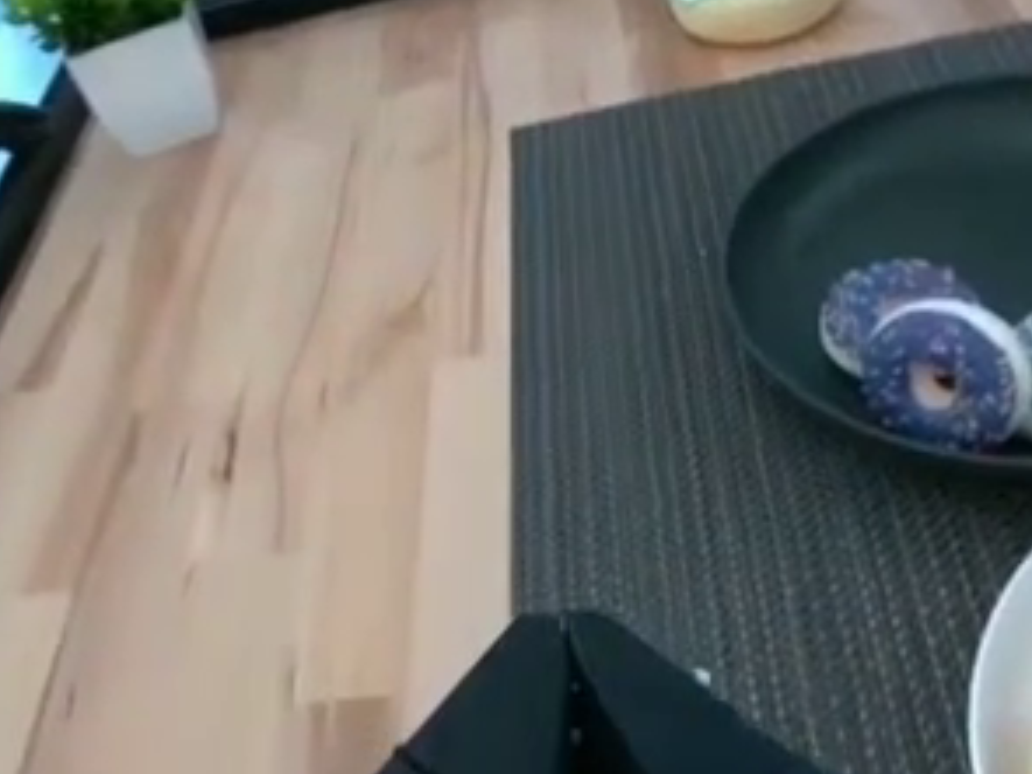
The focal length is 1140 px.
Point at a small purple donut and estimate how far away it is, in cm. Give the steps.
Position in the image: (942, 355)
Edge pixels: (862, 376), (1030, 376)
Apparent size = 1030 - 862 = 168 px
True size ≈ 4.7 cm
Depth = focal length · true size / apparent size = 1140 · 4.7 / 168 = 31.9 cm
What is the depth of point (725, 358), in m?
0.41
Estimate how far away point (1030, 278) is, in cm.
38.4
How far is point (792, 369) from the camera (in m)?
0.38
